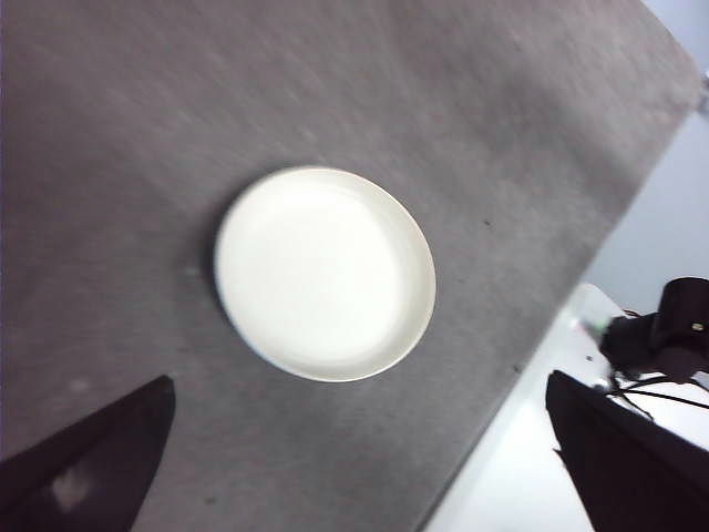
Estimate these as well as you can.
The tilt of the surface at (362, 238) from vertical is 87°.
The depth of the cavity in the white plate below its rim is 1.7 cm.
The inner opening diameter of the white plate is 19.4 cm.
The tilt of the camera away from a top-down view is 24°.
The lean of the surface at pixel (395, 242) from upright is 67°.
